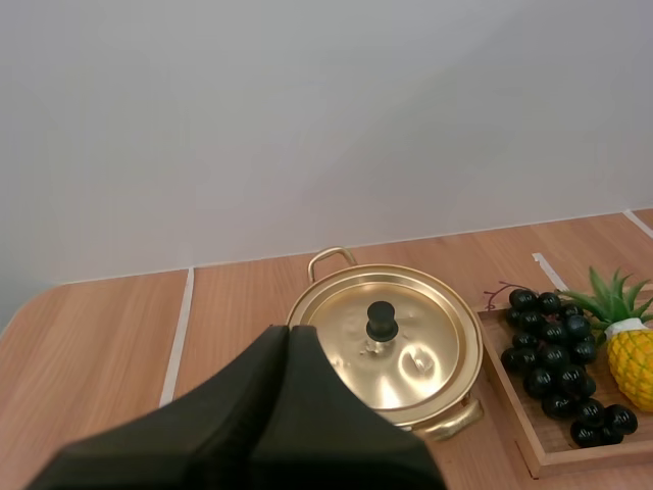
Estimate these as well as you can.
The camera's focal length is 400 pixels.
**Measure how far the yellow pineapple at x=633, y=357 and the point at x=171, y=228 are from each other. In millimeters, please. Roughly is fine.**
My estimate is 492 mm.

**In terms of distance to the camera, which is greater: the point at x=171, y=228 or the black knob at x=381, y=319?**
The point at x=171, y=228 is the more distant one.

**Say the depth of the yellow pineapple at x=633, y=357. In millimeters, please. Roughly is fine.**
Roughly 328 mm.

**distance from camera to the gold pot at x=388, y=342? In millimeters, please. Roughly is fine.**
333 mm from the camera.

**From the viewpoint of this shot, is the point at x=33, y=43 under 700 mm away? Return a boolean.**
true

